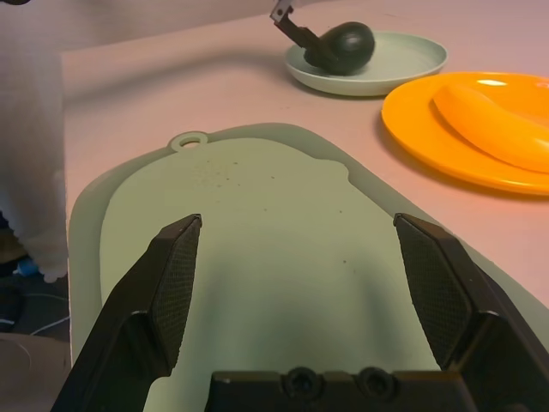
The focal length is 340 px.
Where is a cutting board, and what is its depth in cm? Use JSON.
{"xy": [300, 282], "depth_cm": 18.8}
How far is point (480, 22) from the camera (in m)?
0.505
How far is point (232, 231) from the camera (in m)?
0.221
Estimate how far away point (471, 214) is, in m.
0.221
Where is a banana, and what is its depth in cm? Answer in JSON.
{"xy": [517, 141], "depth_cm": 24.9}
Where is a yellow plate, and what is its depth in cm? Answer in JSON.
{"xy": [413, 119], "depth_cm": 29.8}
